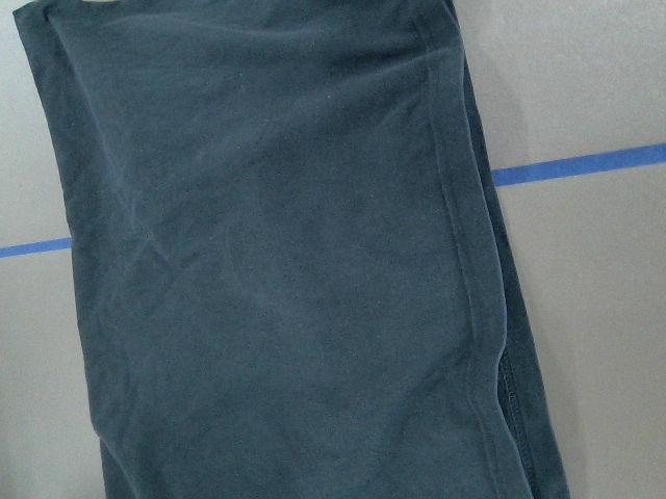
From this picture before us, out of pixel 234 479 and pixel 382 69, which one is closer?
pixel 382 69

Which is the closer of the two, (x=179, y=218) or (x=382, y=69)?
(x=382, y=69)

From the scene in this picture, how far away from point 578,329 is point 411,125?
150mm

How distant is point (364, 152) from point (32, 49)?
323 mm

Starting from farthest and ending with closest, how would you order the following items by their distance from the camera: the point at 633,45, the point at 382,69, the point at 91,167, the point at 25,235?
the point at 25,235, the point at 91,167, the point at 382,69, the point at 633,45

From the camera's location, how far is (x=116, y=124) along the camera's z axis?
388mm

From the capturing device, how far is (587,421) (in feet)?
0.865

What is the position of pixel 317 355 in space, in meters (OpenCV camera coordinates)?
(-0.011, 0.072, 0.321)

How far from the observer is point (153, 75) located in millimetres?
375

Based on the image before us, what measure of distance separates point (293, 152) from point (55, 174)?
27.5 cm

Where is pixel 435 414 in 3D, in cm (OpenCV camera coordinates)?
(6.1, 10.0, 29.0)

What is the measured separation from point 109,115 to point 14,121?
0.172 metres

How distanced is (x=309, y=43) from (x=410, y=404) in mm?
248

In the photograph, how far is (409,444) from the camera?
0.297m

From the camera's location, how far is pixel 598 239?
10.20 inches

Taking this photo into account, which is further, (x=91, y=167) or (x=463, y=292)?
(x=91, y=167)

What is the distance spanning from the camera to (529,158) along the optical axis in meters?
0.273

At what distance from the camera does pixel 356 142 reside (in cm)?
30.7

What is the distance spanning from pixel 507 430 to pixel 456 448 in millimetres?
33

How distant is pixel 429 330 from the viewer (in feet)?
0.952

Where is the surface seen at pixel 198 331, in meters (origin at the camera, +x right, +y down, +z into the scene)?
(-0.105, 0.064, 0.370)

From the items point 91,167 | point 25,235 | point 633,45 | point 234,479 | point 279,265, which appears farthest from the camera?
point 25,235

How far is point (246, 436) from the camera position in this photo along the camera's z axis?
1.151 ft
